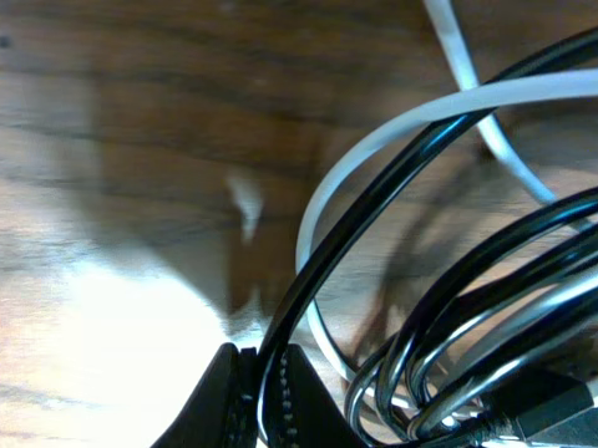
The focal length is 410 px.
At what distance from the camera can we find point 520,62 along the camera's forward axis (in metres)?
0.069

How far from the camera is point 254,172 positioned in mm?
77

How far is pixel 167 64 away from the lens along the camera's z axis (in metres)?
0.064

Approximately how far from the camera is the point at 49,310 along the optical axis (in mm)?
89

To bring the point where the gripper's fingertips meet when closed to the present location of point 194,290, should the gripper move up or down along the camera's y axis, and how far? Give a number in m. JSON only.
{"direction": "up", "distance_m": 0.019}

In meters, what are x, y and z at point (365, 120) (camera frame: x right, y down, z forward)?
(0.012, -0.019, 0.074)

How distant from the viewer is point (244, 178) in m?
0.077

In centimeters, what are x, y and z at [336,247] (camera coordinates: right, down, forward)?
(0.7, 0.5, 8.1)

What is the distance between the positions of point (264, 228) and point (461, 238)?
44 mm

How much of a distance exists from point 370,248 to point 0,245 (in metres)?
0.078

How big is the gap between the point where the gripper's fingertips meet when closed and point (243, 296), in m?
0.017

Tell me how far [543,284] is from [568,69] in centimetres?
4.1

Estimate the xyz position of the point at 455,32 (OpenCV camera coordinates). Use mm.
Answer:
(25, -31, 67)

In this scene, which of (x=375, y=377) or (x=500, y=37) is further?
(x=375, y=377)

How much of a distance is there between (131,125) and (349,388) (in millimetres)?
86

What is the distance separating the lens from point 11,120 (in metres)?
0.065

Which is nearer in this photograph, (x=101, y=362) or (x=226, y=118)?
(x=226, y=118)

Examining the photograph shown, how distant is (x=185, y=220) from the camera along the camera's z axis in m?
0.081

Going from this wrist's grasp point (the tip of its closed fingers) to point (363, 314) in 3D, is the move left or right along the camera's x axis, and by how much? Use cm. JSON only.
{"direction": "right", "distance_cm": 2.5}

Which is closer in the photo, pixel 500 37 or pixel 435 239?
pixel 500 37

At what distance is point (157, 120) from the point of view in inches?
2.71

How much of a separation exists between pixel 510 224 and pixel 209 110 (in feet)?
0.204

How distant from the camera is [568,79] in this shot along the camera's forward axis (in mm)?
65

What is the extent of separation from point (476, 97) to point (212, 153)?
0.149 feet

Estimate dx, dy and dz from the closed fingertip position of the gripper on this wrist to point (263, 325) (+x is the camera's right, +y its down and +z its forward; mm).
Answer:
(1, -9, 5)
